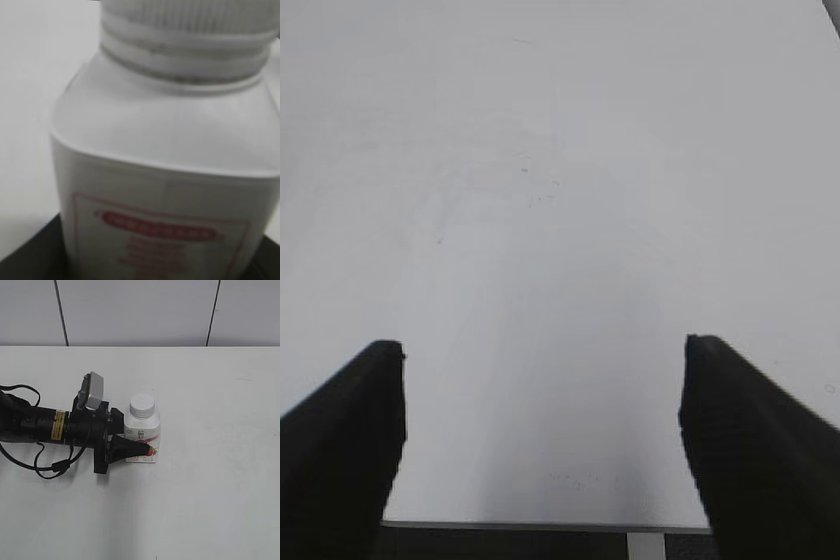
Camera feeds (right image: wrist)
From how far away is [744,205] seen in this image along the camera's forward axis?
1.502ft

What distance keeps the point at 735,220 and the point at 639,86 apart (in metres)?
0.170

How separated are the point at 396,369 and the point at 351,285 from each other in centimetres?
30.6

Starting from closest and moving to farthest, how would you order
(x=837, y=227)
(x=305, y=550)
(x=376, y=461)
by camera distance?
(x=305, y=550), (x=376, y=461), (x=837, y=227)

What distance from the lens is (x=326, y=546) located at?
83mm

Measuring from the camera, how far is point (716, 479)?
105 millimetres

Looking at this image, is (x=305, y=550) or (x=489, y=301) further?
(x=489, y=301)

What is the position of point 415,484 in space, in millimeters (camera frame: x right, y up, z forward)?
(-81, -115, 330)

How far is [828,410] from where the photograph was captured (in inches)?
14.47

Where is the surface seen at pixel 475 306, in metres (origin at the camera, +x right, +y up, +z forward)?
(-0.058, -0.018, 0.395)

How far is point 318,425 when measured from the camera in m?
0.085

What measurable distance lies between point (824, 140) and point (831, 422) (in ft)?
0.849

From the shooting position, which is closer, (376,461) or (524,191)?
(376,461)

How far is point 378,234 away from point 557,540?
239 millimetres

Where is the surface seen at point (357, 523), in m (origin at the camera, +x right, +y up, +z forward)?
(-0.033, -0.039, 0.095)

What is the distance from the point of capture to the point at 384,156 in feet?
1.528

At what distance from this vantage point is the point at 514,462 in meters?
0.340

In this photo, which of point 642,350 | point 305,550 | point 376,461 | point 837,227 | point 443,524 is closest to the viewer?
point 305,550

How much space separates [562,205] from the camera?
1.468 feet

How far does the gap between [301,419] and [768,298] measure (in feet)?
1.224

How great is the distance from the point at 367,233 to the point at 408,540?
0.688ft

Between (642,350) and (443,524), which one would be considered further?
(642,350)

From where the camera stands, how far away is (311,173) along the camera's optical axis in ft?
1.484
